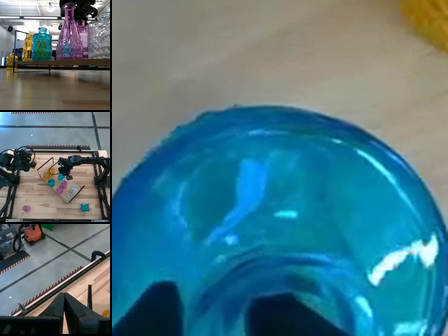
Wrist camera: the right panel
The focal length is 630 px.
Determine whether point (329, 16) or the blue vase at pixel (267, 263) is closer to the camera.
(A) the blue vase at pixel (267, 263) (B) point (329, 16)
(A) the blue vase at pixel (267, 263)
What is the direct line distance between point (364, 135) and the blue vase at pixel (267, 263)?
30 mm.
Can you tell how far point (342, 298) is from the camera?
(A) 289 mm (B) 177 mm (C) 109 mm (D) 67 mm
(C) 109 mm
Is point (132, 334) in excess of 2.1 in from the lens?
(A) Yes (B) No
(A) Yes
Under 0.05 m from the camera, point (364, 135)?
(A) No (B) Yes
(A) No
